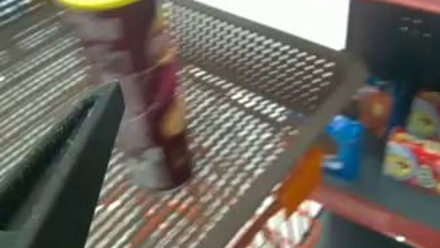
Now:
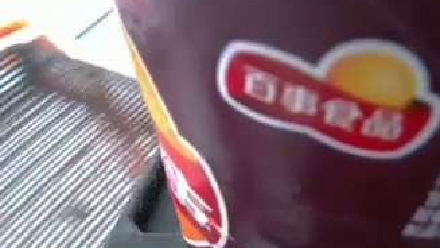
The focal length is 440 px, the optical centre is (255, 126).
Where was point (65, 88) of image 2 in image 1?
hidden
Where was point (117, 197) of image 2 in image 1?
hidden
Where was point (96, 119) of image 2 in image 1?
hidden
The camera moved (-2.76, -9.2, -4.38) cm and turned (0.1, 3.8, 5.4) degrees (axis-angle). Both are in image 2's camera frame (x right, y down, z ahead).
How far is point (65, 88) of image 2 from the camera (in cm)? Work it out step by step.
In image 1: hidden, so can't triangulate
Depth ~ 64.2 cm
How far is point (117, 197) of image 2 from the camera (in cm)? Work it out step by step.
In image 1: hidden, so can't triangulate
Depth ~ 53.7 cm
